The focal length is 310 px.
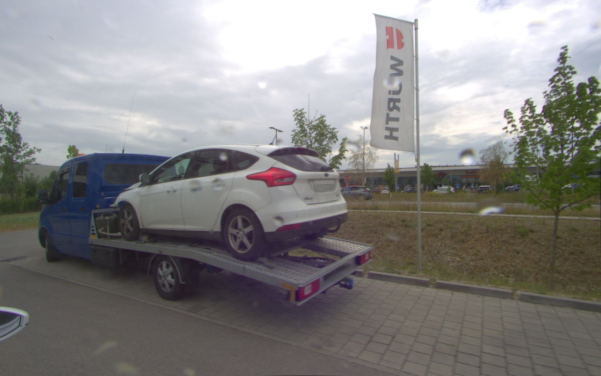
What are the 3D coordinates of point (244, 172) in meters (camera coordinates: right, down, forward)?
(-0.70, -0.25, 3.81)

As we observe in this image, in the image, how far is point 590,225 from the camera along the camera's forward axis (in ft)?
32.4

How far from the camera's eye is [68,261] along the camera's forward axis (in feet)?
22.4

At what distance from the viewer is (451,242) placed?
35.8 ft

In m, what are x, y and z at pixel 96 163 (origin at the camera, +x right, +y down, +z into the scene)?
(-3.86, -0.54, 5.80)

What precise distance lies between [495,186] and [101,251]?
3721 centimetres

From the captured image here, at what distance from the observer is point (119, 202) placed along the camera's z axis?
5.24 m

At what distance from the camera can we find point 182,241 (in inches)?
191

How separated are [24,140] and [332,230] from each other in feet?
84.9

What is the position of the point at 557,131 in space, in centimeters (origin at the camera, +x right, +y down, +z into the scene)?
(643, -149, 771)

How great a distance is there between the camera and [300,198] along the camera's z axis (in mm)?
3614

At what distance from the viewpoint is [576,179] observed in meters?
6.93

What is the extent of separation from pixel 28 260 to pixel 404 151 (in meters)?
10.4

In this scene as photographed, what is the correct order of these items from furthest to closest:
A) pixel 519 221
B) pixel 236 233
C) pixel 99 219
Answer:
1. pixel 519 221
2. pixel 99 219
3. pixel 236 233

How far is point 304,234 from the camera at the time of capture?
11.6 ft

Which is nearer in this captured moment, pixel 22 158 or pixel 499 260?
pixel 499 260

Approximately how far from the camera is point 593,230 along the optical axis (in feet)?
31.1

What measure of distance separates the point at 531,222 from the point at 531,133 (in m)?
4.59

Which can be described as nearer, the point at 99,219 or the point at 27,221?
the point at 99,219

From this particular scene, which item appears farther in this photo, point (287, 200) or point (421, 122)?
point (421, 122)

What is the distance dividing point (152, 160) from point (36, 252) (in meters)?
4.31

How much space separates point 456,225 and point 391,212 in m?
3.99

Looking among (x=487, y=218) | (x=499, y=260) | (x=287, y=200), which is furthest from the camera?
(x=487, y=218)
